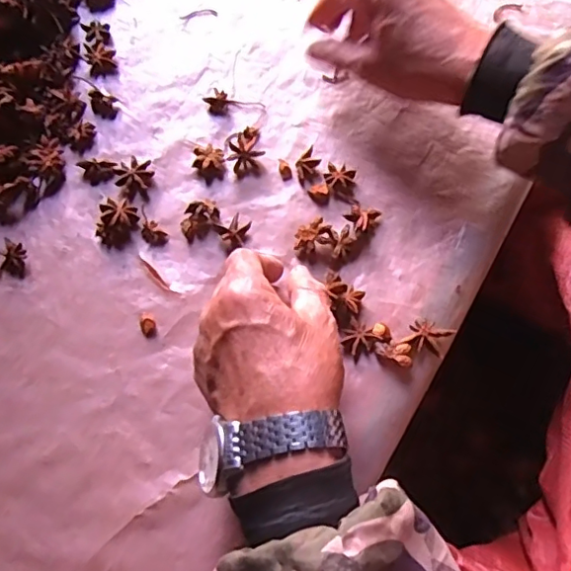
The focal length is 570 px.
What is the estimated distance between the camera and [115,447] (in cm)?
35.3

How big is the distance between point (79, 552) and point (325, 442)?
0.172 metres

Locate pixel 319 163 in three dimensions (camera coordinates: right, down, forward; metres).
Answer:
(0.026, -0.093, 0.431)

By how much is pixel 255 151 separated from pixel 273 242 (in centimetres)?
7.6

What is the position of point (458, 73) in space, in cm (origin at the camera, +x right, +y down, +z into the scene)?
(11.0, -13.5, 36.0)

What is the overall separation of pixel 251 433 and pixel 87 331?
162 mm

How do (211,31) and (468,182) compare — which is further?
(211,31)

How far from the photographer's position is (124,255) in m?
0.408

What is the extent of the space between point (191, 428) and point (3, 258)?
0.601 ft

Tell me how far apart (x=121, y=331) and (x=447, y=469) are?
1.163 ft

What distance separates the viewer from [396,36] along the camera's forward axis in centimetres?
36.8

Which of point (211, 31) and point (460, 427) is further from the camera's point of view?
point (460, 427)

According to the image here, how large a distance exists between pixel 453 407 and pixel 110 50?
0.456 metres

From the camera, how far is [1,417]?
363mm

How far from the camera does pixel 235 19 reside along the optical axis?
497 millimetres

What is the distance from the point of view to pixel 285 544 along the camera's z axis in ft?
0.782

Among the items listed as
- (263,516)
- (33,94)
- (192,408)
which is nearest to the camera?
(263,516)

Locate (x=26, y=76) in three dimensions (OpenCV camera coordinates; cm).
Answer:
(-20.2, -16.3, 44.2)

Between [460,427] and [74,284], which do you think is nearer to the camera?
[74,284]

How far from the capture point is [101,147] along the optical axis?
0.446m

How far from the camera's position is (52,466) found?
1.151 feet

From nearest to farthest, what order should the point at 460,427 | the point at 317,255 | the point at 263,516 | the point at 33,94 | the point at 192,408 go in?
1. the point at 263,516
2. the point at 192,408
3. the point at 317,255
4. the point at 33,94
5. the point at 460,427

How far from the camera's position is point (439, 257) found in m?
0.405
